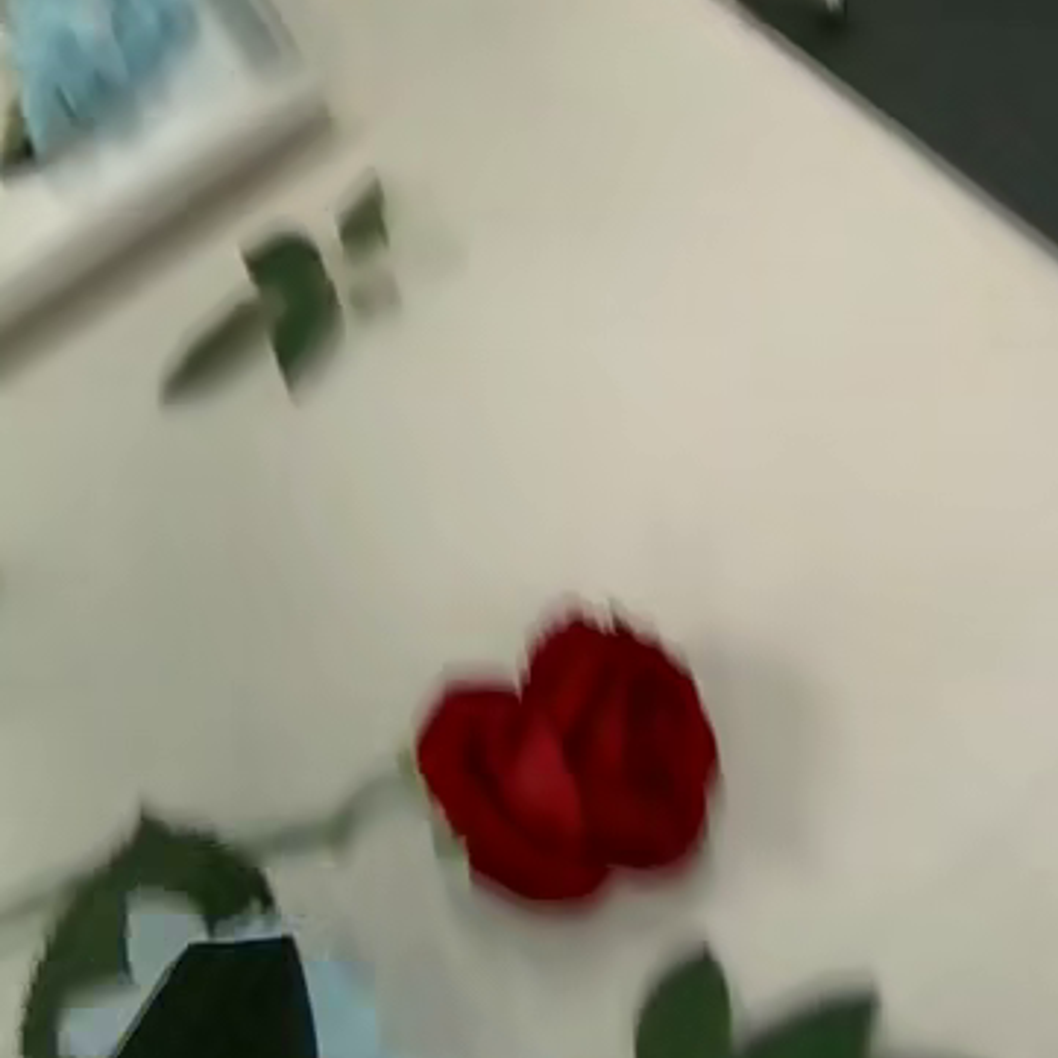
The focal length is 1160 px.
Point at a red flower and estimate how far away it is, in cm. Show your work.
Position in the image: (572, 754)
Endpoints: (455, 837), (699, 697)
Apparent size = sqrt((699 - 455)^2 + (837 - 697)^2) = 281 px
Physical size: about 8.6 cm
Depth = focal length * physical size / apparent size = 1160 * 8.6 / 281 = 35.5 cm
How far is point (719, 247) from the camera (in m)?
0.502
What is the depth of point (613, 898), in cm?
37.1
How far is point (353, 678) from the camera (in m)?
0.446
